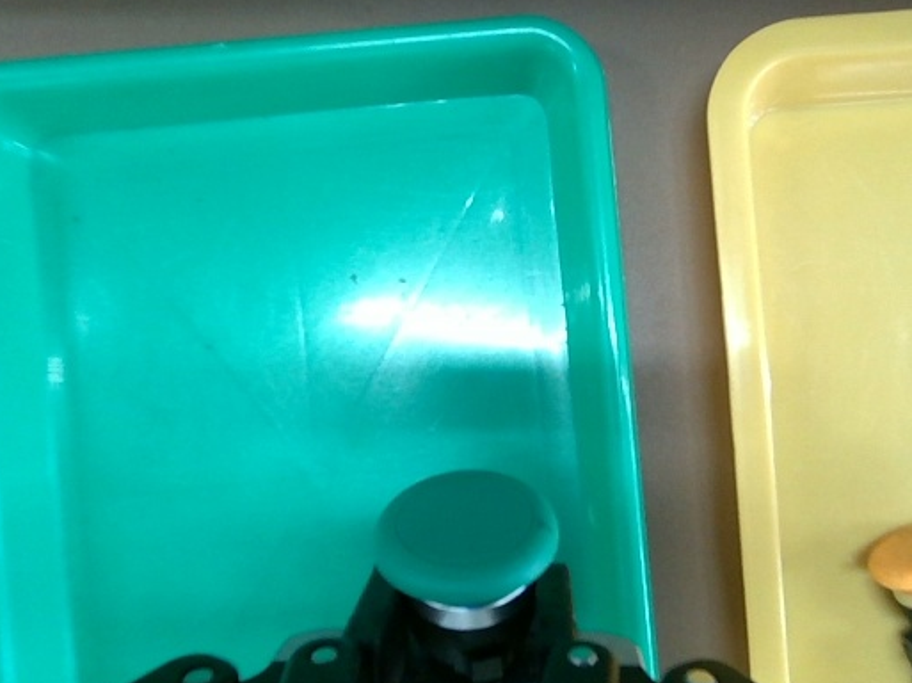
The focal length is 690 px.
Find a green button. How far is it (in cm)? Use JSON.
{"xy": [470, 536], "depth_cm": 14.2}
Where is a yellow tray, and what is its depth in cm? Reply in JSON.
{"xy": [896, 153], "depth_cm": 27.8}
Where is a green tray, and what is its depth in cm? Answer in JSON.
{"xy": [272, 281], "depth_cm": 27.6}
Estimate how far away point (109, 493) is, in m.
0.276
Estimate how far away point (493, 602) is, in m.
0.131
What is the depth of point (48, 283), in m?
0.275
